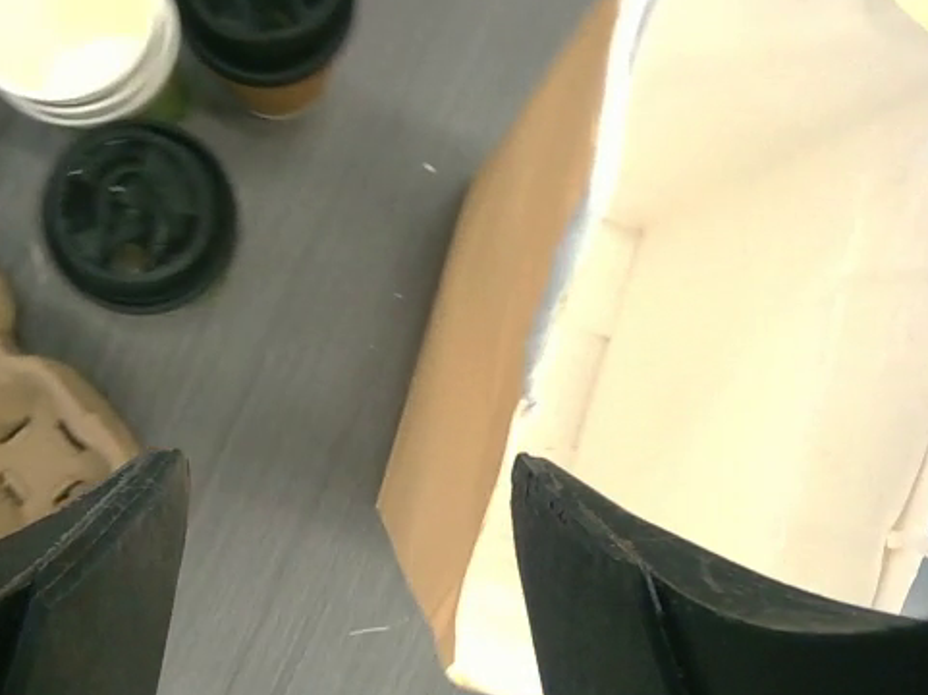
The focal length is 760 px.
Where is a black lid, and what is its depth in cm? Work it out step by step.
Location: (137, 213)
Endpoints: (43, 218), (234, 218)
Span in the image = 234 - 43 = 191 px
Real span ~ 8.4 cm
Depth = focal length * real span / span in the image = 760 * 8.4 / 191 = 33.4 cm
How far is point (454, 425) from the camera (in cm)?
26.7
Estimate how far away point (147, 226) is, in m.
0.336
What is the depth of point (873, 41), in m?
0.223
